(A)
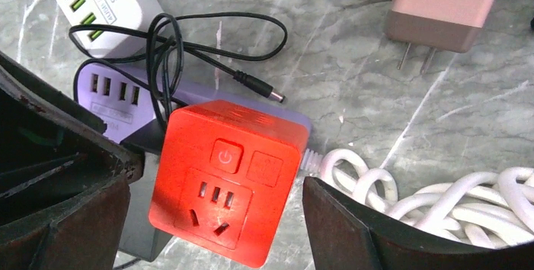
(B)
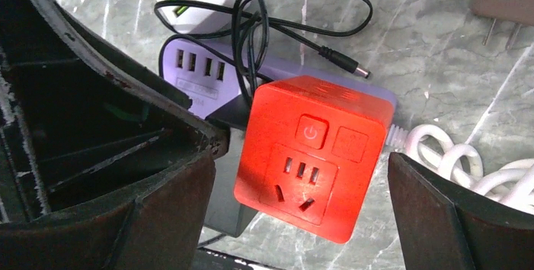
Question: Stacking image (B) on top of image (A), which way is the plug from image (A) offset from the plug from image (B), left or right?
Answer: left

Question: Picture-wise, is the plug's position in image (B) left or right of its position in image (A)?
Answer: right

